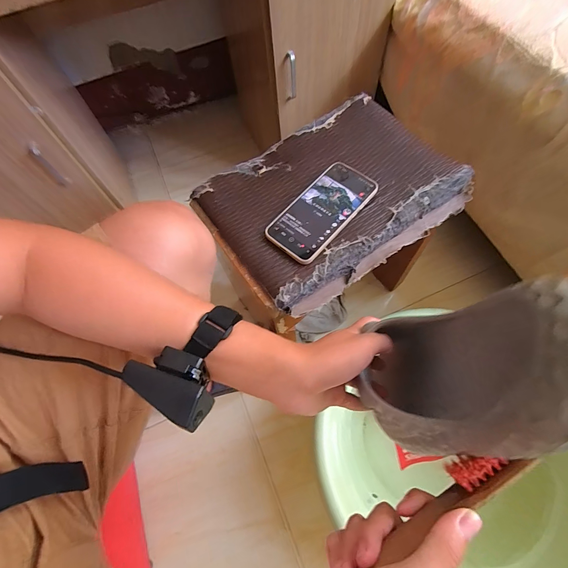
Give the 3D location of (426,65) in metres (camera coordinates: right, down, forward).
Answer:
(0.311, -0.475, 0.653)

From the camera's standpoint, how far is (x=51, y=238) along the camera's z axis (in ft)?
0.82

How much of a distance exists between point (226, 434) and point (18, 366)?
1.577 ft

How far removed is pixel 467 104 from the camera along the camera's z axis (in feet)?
2.01

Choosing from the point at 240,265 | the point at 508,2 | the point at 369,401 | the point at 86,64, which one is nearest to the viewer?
the point at 369,401

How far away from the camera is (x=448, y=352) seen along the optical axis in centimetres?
26.3

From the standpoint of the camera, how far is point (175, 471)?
664 mm

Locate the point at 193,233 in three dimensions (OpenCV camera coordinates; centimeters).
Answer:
(-10.1, -5.6, 33.3)

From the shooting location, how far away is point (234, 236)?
428mm

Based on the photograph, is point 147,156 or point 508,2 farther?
point 147,156

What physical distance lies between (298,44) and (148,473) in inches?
39.71

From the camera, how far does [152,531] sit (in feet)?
2.04

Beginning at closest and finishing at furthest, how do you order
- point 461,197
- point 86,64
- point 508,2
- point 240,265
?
point 240,265 < point 461,197 < point 508,2 < point 86,64

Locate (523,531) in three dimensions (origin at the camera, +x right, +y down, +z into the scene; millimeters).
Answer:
(407, 421, 511)

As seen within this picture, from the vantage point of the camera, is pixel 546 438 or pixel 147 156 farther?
pixel 147 156

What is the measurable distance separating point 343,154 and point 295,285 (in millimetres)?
235

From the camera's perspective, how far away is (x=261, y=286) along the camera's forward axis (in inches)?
15.77

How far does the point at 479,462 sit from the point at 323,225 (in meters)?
0.30

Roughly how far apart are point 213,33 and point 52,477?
1351mm

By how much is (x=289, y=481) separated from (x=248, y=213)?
0.56m

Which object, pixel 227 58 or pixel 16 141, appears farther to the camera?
pixel 227 58

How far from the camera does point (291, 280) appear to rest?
1.272 feet

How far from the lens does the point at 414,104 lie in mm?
710
